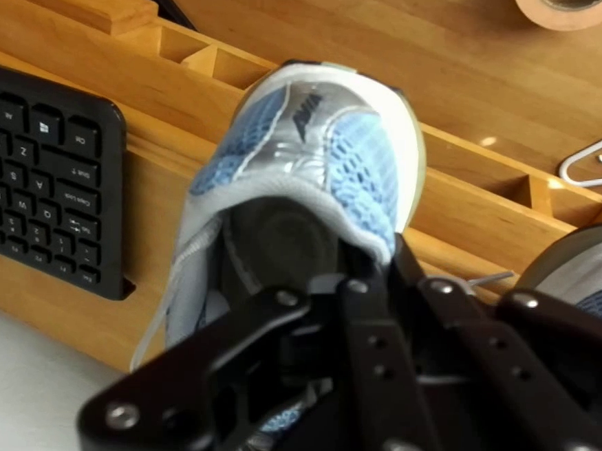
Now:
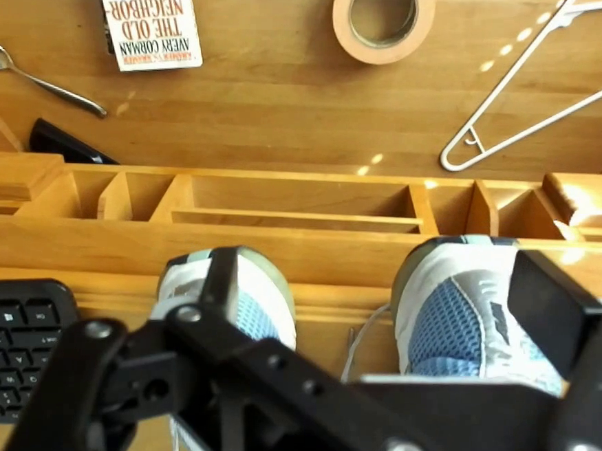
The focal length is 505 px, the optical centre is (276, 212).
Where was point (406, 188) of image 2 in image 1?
[525, 177]
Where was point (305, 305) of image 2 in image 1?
hidden
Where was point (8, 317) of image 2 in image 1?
[43, 127]
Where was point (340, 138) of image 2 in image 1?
[457, 103]
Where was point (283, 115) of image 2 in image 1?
[405, 55]
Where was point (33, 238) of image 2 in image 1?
[101, 58]
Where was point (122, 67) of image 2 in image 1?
out of view
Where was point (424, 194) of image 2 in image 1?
[545, 191]
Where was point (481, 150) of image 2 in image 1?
out of view
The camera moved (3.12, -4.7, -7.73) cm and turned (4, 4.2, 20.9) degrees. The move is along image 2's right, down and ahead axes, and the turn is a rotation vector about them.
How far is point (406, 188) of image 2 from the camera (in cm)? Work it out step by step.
Same point in image 1: (525, 177)
Lens distortion: small
Corrected for the turn = (525, 177) rotated by (-4, -4.2, -20.9) degrees = (458, 136)
Shift in x = 458 - 406 = 52 px
Pixels from centre = 458 - 276 = 182 px
Depth = (focal length · move right - pixels from centre · move ahead) / shift = (505 · 3.12 - 182 · (-7.73)) / 52 = (1575.6 - (-1406.86)) / 52 = 2982.46 / 52 = 57.4 cm
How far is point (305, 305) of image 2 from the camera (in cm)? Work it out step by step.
Same point in image 1: hidden, so can't triangulate
Depth ≈ 35.2 cm
